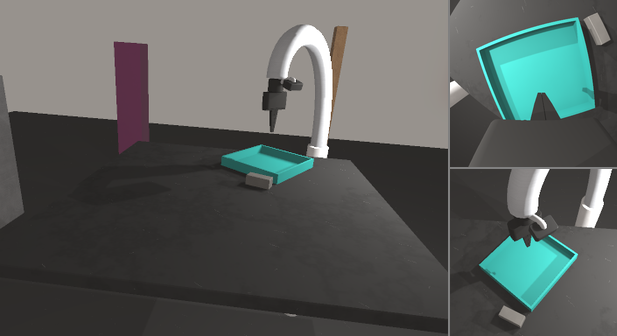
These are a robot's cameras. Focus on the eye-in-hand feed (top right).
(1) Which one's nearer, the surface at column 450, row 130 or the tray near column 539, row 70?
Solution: tray near column 539, row 70
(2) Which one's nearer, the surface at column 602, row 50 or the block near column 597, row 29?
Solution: block near column 597, row 29
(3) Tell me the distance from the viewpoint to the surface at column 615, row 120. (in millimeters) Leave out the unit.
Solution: 324
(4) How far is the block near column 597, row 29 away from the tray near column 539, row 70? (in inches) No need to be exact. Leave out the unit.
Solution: 7
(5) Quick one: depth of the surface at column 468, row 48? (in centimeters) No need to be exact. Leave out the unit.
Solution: 28
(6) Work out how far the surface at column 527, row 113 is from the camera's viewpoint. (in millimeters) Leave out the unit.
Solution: 321
